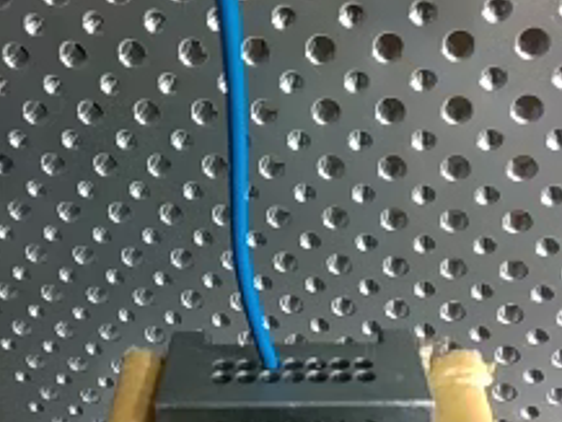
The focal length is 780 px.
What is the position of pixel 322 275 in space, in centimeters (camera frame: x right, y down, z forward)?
(1.5, 2.4, 28.5)

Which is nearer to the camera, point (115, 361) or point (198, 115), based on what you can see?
point (198, 115)

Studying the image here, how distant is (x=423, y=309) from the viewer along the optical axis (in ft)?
0.931

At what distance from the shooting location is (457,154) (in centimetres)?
24.6

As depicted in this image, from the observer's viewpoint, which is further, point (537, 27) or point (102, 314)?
point (102, 314)

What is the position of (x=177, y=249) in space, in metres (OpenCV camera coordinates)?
(-0.039, 0.015, 0.292)

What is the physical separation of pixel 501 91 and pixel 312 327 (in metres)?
0.118

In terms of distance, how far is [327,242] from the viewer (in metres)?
0.276

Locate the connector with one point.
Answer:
[291, 387]

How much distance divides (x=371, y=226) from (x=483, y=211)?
3.8 centimetres

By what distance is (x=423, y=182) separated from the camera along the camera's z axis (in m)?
0.254

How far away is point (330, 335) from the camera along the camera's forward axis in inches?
11.82

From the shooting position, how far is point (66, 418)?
0.364m

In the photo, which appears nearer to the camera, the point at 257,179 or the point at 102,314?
the point at 257,179

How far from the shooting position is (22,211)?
0.300 meters

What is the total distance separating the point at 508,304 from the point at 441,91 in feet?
0.280

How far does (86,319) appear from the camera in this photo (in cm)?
32.3
